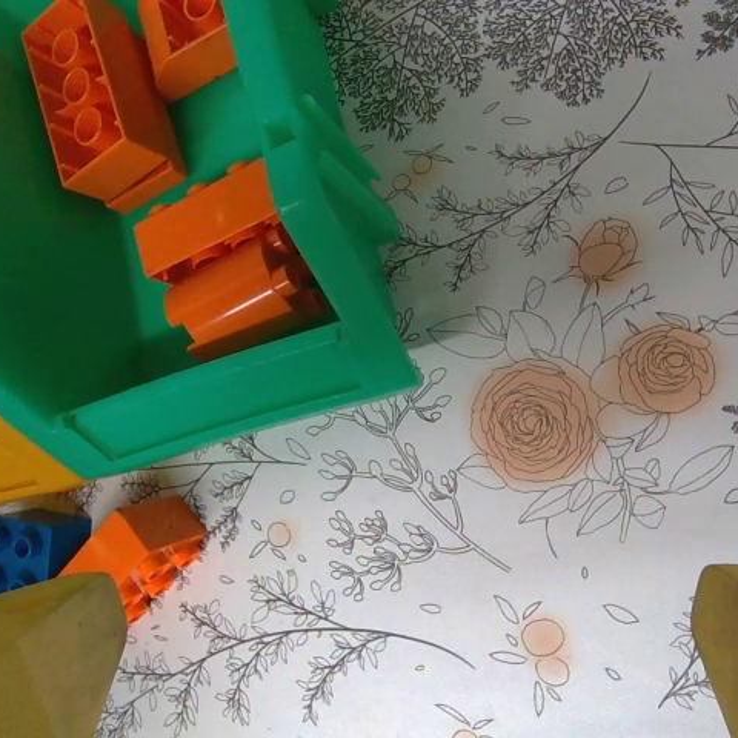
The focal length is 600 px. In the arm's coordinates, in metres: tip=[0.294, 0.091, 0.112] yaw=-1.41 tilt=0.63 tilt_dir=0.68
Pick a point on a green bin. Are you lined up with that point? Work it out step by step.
Green bin: pixel (28, 308)
Where the gripper would land if lowered vertically: (514, 512)
Gap right in the image ~ -0.136 m
Gap up in the image ~ 0.065 m
Image right, in the arm's axes = (cos(yaw), sin(yaw)) = (cos(-1.41), sin(-1.41)) = (0.160, -0.987)
Image up, in the arm's axes = (-sin(yaw), cos(yaw)) = (0.987, 0.160)
Move = gap right * image right + gap up * image up = -0.136 * (0.160, -0.987) + 0.065 * (0.987, 0.160) = (0.042, 0.145) m
Goal = tip + move = (0.294, 0.091) + (0.042, 0.145) = (0.336, 0.236) m
Length of the move = sqrt(0.042**2 + 0.145**2) = 0.151 m
Lined up (within 0.02 m)? 0.151 >= 0.02, so no
